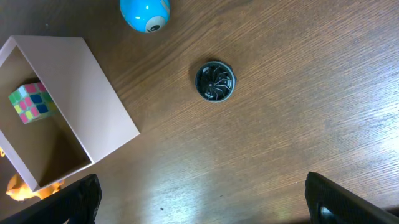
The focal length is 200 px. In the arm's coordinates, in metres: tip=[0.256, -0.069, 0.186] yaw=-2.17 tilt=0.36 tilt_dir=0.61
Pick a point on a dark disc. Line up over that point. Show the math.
Dark disc: at (215, 81)
Going straight down, the gripper lands at: (247, 96)
Offset right in the image ~ -0.038 m
Offset up in the image ~ 0.022 m
Image right, in the arm's axes = (cos(yaw), sin(yaw)) = (cos(-2.17), sin(-2.17)) = (-0.564, -0.826)
Image up, in the arm's axes = (-sin(yaw), cos(yaw)) = (0.826, -0.564)
Move = offset right * image right + offset up * image up = -0.038 * (-0.564, -0.826) + 0.022 * (0.826, -0.564) = (0.040, 0.019) m
Target = tip + move = (0.256, -0.069) + (0.040, 0.019) = (0.296, -0.050) m
Length of the move = sqrt(0.040**2 + 0.019**2) = 0.044 m
Lined up before the move (within 0.02 m)? 0.044 >= 0.02, so no
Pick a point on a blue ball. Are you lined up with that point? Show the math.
Blue ball: at (145, 12)
Going straight down, the gripper lands at: (247, 96)
Offset right in the image ~ -0.116 m
Offset up in the image ~ 0.100 m
Image right, in the arm's axes = (cos(yaw), sin(yaw)) = (cos(-2.17), sin(-2.17)) = (-0.564, -0.826)
Image up, in the arm's axes = (-sin(yaw), cos(yaw)) = (0.826, -0.564)
Move = offset right * image right + offset up * image up = -0.116 * (-0.564, -0.826) + 0.100 * (0.826, -0.564) = (0.148, 0.039) m
Target = tip + move = (0.256, -0.069) + (0.148, 0.039) = (0.404, -0.030) m
Length of the move = sqrt(0.148**2 + 0.039**2) = 0.153 m
Lined up (within 0.02 m)? 0.153 >= 0.02, so no
